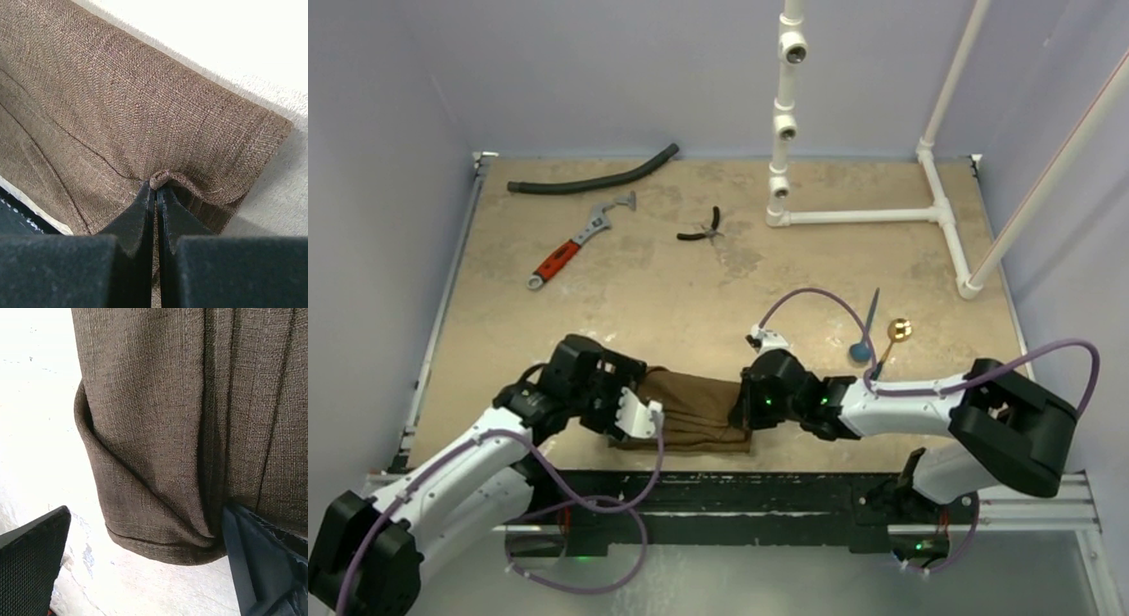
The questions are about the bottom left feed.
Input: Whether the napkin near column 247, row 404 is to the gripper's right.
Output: Yes.
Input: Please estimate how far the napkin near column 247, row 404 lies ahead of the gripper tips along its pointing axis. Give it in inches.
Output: 0.5
